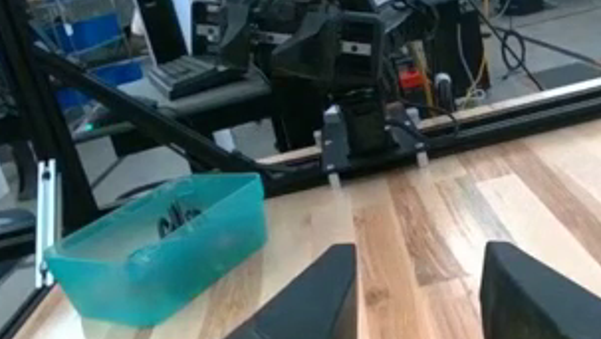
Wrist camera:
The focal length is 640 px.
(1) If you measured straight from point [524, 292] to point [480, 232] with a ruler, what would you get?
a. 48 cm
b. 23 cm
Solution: a. 48 cm
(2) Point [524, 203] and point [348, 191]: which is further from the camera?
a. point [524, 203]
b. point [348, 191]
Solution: b. point [348, 191]
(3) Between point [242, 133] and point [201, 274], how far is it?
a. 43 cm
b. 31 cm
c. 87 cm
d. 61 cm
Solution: d. 61 cm
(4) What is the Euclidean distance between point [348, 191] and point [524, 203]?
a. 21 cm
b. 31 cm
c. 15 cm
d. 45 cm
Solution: a. 21 cm
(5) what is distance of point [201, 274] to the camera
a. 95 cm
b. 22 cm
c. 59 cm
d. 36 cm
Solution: c. 59 cm
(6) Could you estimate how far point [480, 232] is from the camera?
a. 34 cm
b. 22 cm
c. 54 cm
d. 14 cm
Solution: c. 54 cm
